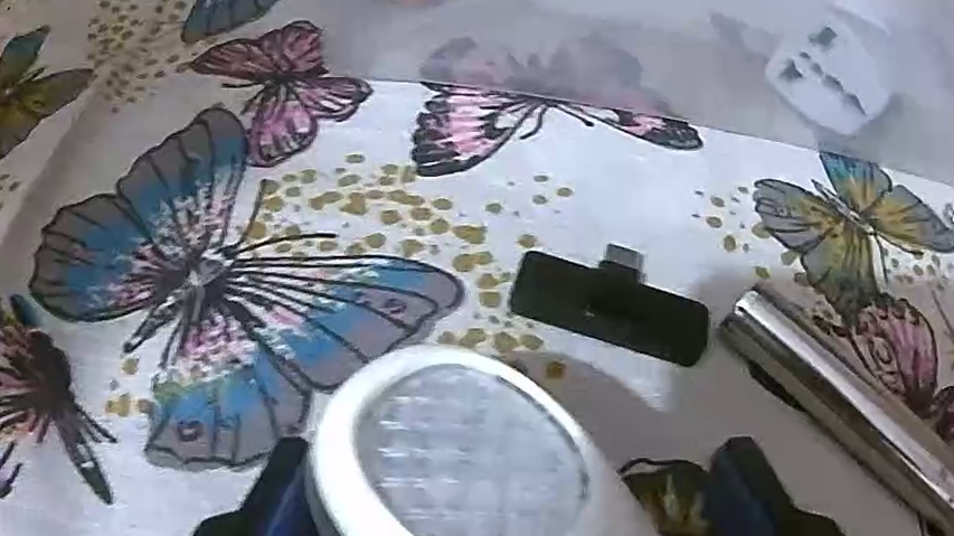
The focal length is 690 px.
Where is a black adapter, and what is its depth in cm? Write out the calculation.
Location: (612, 309)
Endpoints: (517, 265), (710, 324)
Apparent size = sqrt((710 - 517)^2 + (324 - 265)^2) = 202 px
Real size ≈ 4.5 cm
Distance from the camera = focal length * real size / apparent size = 690 * 4.5 / 202 = 15.4 cm
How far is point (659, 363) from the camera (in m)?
0.145
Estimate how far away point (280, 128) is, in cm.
16.5
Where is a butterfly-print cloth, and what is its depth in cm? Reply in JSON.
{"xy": [209, 270], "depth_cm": 13.8}
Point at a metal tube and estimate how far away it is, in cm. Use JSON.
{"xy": [875, 438], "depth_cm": 13.2}
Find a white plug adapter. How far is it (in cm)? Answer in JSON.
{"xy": [830, 74], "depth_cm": 17.3}
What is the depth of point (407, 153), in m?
0.168
